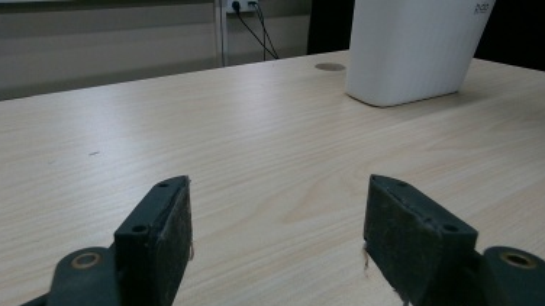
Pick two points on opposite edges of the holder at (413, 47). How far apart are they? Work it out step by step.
Physical size ≈ 14.2 cm
Edge pixels: (350, 53), (474, 53)
Size in pixels = 474 − 350 = 124 px
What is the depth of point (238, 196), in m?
0.213
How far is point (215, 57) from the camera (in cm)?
164.2
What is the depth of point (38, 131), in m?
0.302
